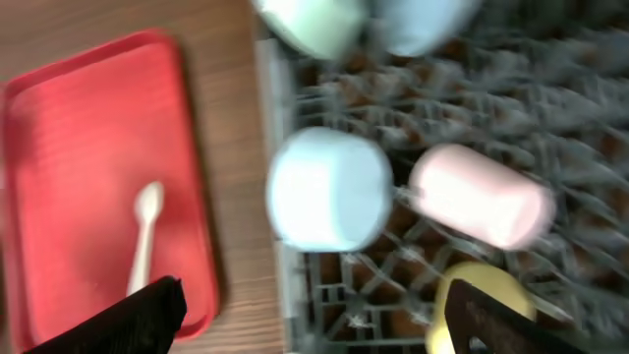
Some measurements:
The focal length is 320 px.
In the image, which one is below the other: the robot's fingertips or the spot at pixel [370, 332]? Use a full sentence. The spot at pixel [370, 332] appears below the robot's fingertips in the image.
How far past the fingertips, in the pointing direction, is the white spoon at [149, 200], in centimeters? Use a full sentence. The gripper's remaining advance to be level with the white spoon at [149, 200] is 28.4 centimeters.
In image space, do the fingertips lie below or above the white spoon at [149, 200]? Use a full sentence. The fingertips appear below the white spoon at [149, 200] in the photo.
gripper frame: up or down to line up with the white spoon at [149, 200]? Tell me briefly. You'd move down.
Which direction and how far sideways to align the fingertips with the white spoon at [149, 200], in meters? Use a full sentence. The lateral offset of the white spoon at [149, 200] from the gripper fingertips is 0.209 meters to the left.
